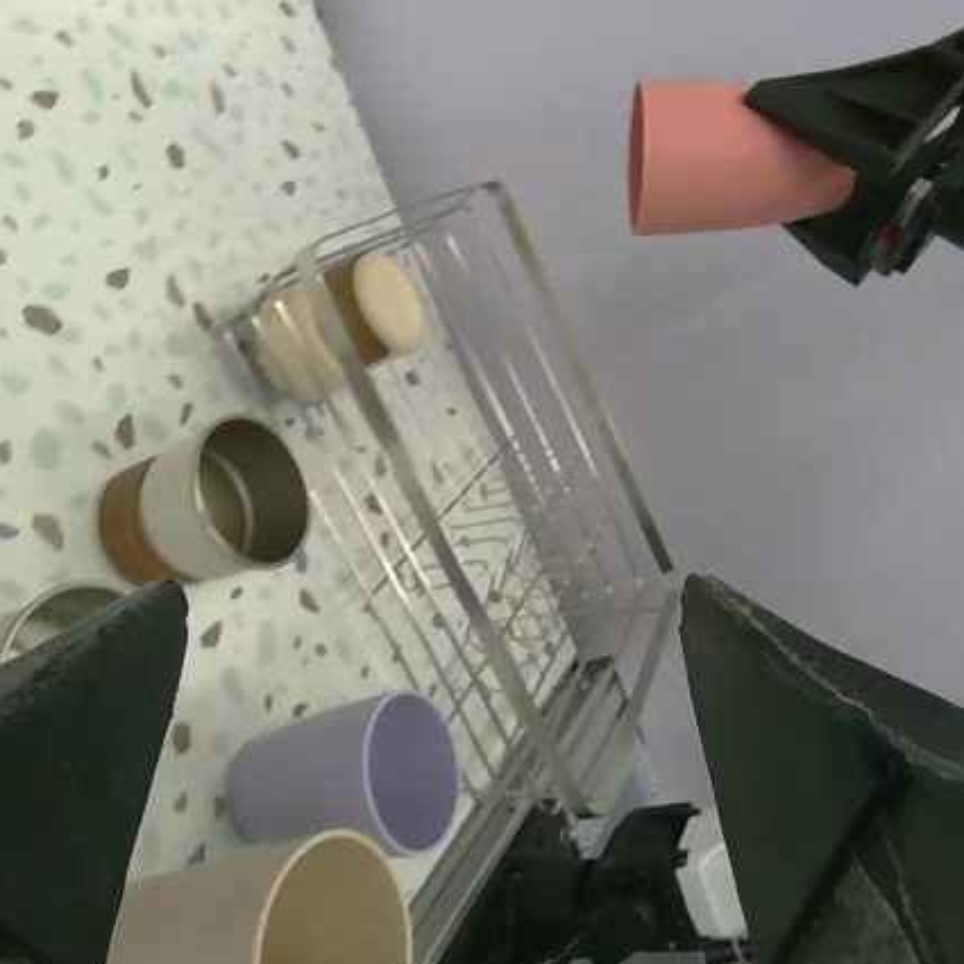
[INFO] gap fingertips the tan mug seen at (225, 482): 0.353 m
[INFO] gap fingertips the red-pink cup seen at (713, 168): 0.327 m
